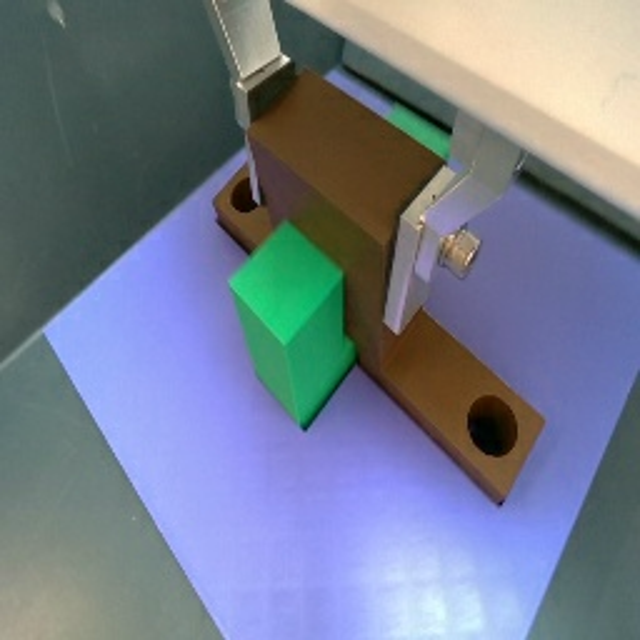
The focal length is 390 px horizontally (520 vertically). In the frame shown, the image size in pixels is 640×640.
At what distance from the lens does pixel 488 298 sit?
7.70 inches

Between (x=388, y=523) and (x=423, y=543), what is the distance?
0.01 m

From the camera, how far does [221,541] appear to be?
6.10 inches

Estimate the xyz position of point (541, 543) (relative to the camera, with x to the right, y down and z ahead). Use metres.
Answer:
(0.087, 0.064, 0.148)

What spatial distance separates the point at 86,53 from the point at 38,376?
0.518 feet

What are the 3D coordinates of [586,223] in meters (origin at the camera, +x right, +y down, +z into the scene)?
(0.201, -0.053, 0.284)

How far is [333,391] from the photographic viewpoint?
0.594 feet

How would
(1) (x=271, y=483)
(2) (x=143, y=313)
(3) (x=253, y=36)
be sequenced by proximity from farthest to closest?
(2) (x=143, y=313) > (1) (x=271, y=483) > (3) (x=253, y=36)

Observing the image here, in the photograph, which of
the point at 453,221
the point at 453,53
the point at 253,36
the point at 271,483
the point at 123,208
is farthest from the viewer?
the point at 123,208

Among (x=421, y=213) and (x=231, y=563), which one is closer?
(x=421, y=213)

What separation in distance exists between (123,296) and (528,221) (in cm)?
22.5

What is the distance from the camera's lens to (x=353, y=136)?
0.13 m

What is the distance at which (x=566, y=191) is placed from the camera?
0.942ft

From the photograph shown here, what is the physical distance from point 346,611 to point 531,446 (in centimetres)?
8.6

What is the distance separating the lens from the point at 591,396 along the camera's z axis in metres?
0.17

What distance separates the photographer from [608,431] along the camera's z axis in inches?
6.44

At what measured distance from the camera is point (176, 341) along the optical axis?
7.69 inches

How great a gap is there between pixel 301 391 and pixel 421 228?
0.235 ft

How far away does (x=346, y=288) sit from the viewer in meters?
0.14

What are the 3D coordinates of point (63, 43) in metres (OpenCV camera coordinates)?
(-0.151, -0.125, 0.234)

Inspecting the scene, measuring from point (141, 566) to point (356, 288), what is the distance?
6.34 inches

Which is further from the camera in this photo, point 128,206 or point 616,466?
point 128,206

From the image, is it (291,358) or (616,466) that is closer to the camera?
(291,358)
